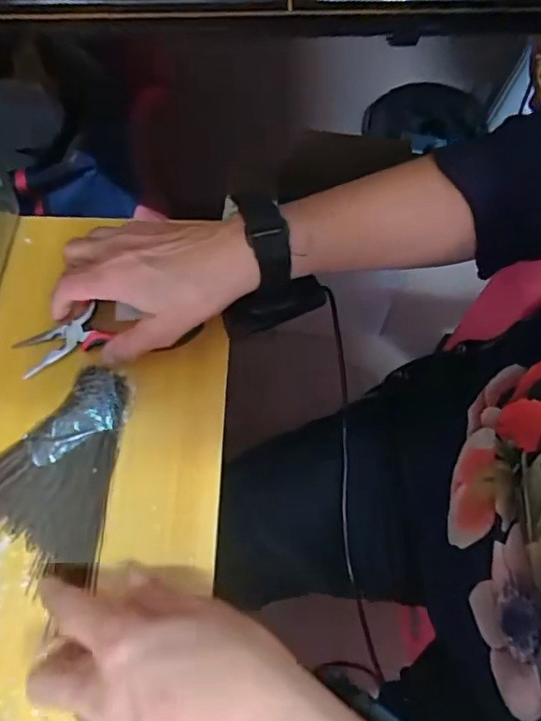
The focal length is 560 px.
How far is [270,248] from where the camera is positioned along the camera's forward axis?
1.091ft

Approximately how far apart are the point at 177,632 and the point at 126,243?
224 millimetres

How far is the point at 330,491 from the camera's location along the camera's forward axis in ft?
1.58

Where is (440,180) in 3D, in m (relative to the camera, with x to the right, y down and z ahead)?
(0.103, -0.111, 0.341)

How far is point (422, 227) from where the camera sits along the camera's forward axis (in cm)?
35.1

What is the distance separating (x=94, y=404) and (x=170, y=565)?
0.369 feet

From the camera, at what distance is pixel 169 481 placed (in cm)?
36.3

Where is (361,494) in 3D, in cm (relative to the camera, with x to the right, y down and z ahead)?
(7.6, 11.5, 49.4)

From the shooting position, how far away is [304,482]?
487mm

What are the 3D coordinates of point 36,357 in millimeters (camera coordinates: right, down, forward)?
(-169, -3, 390)

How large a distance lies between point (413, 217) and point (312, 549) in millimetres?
283

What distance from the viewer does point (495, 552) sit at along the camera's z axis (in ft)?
1.08

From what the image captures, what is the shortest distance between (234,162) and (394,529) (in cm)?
67.8

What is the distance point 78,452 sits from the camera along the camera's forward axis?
35.6 centimetres

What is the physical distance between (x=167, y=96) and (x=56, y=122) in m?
0.22

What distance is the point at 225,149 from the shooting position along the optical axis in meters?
0.91

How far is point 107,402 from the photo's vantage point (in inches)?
14.47

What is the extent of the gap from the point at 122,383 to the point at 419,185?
23.1cm
